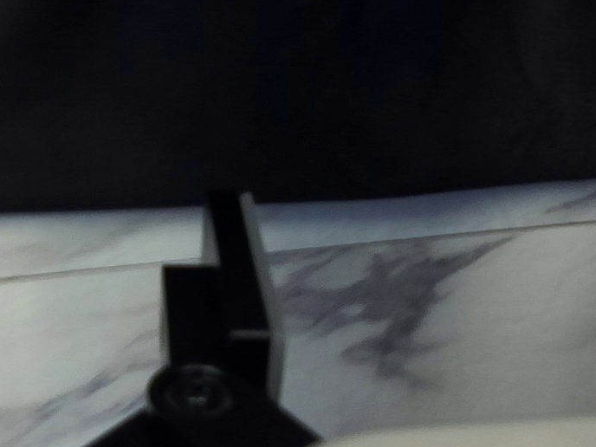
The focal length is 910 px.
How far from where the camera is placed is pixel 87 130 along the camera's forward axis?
240mm

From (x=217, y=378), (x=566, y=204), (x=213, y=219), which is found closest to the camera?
(x=217, y=378)

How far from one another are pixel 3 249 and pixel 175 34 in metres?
0.077

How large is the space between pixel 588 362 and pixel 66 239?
179 millimetres

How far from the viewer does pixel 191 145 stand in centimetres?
25.2

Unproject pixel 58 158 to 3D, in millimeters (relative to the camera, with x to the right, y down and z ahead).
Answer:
(-64, -18, 240)

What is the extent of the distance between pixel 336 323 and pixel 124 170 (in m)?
0.086

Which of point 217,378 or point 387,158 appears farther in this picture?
point 387,158

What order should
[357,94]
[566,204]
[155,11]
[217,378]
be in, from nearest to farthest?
[217,378] < [155,11] < [357,94] < [566,204]

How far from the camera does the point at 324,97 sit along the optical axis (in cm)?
26.2

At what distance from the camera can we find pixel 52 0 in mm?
229

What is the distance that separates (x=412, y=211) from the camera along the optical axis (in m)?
0.290

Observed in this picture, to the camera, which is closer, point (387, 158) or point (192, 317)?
point (192, 317)

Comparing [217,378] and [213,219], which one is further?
[213,219]

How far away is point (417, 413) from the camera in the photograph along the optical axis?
308mm

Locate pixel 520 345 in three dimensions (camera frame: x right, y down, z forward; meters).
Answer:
(0.069, 0.039, 0.315)

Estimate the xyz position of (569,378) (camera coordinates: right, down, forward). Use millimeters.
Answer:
(87, 51, 324)

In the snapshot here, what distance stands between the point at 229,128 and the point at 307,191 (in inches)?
1.18

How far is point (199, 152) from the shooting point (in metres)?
0.253

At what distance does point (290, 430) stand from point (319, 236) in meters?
0.181

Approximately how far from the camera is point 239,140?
256 millimetres

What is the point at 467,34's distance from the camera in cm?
27.5

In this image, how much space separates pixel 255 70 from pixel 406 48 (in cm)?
4.5
